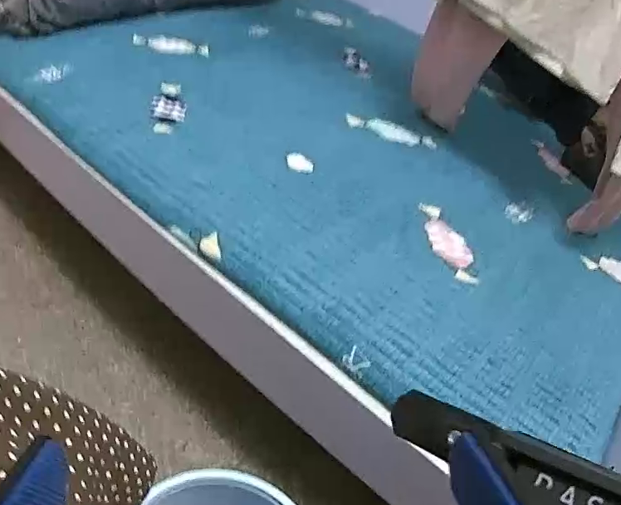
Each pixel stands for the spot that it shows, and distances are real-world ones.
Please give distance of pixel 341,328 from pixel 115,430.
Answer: 30.7 cm
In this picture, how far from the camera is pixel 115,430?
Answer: 31.0 cm
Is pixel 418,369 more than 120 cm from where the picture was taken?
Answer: no
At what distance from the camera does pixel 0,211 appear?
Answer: 110.5 cm
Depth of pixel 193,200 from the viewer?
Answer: 66.3 cm
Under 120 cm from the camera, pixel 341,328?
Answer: yes
